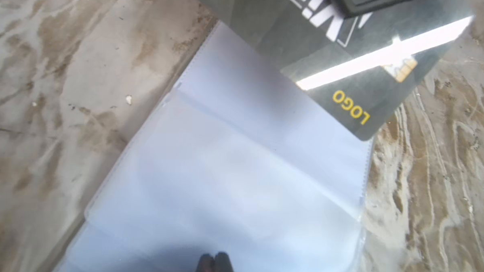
Operator: Left/right offset of the black VIP card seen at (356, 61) with respect to the end effector? A rough figure will do.
Robot: 55 mm to the right
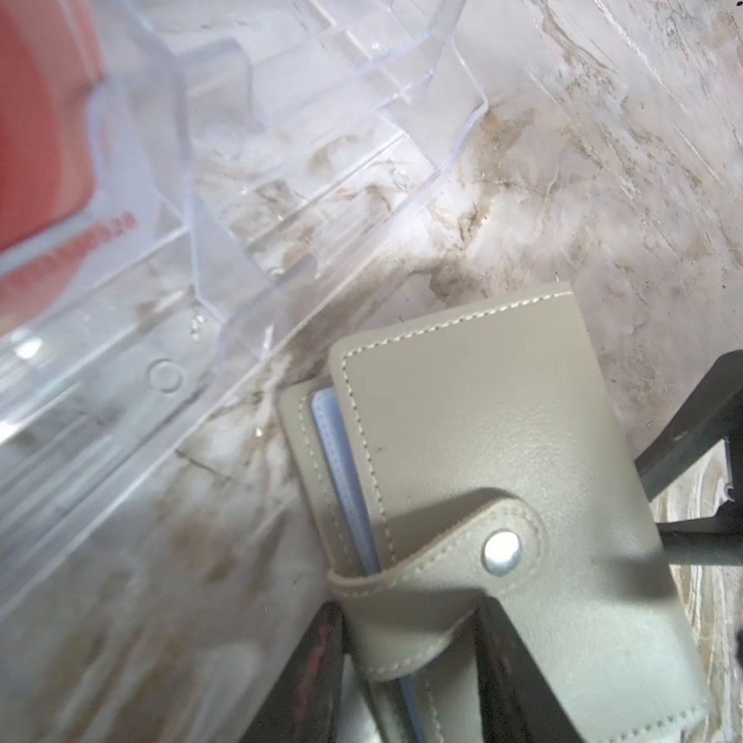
Operator: Left/right offset of the taupe card holder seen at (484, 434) with respect to the end effector? A rough figure will do.
Robot: 17 mm to the right
